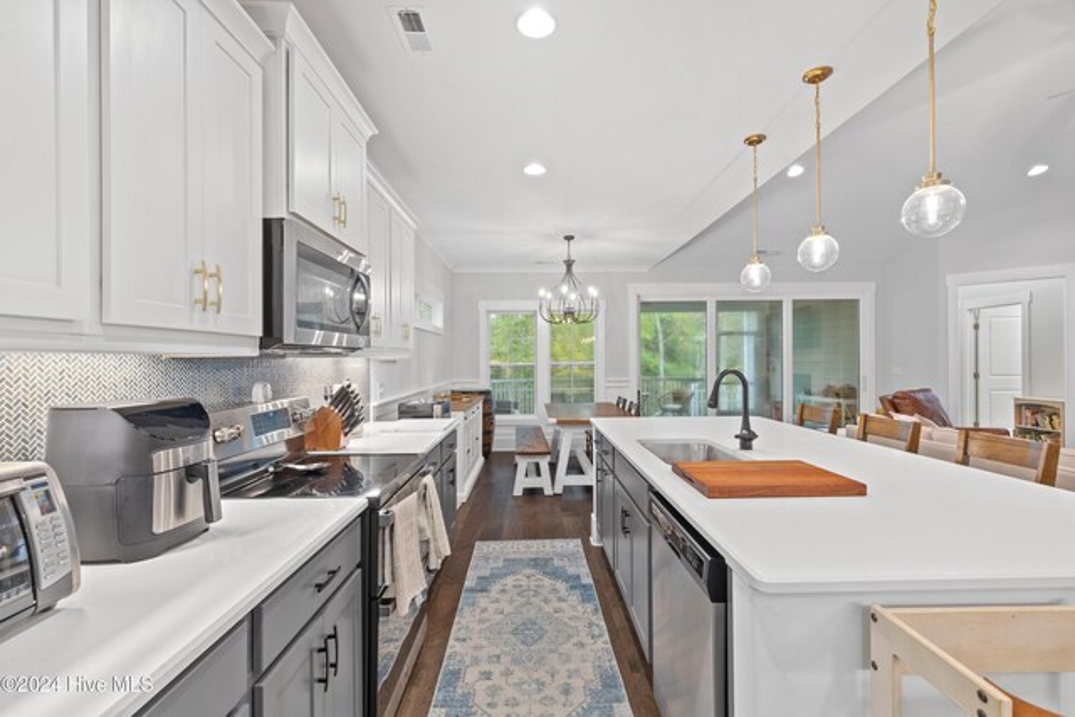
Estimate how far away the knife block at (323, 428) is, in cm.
235.0
